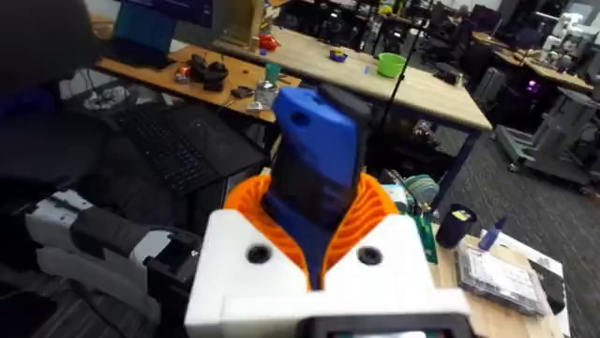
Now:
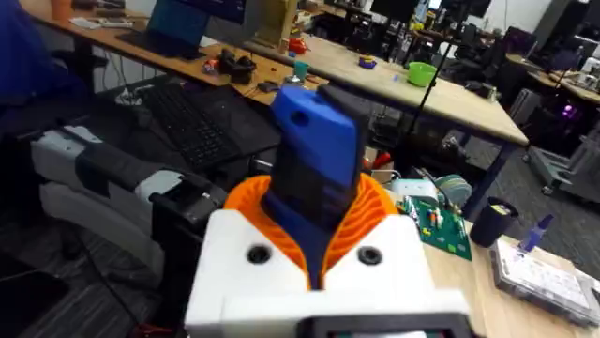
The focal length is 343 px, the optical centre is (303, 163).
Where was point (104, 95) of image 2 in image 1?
[72, 102]
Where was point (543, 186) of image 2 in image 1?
[509, 163]
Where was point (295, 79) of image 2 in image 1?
[267, 85]
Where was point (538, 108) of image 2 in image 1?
[504, 87]
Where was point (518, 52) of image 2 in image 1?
[485, 29]
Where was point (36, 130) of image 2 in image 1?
[27, 202]
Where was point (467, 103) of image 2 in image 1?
[435, 92]
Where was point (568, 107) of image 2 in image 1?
[532, 82]
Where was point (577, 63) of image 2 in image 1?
[538, 40]
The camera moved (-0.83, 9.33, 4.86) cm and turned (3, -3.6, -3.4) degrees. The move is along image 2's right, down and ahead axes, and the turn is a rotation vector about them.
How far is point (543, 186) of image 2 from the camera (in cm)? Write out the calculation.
In image 1: (509, 163)
Lens distortion: small
With the camera's turn undone = (509, 163) rotated by (-3, 3.6, 3.4) degrees = (539, 195)
Shift in y = 195 - 186 = 9 px, too small to triangulate
Depth by eye ~ 346.2 cm
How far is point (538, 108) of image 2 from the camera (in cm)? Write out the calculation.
In image 1: (504, 87)
Lens distortion: small
With the camera's turn undone = (504, 87) rotated by (-3, 3.6, 3.4) degrees = (536, 116)
Shift in y = 116 - 108 = 8 px, too small to triangulate
Depth by eye ~ 442.6 cm
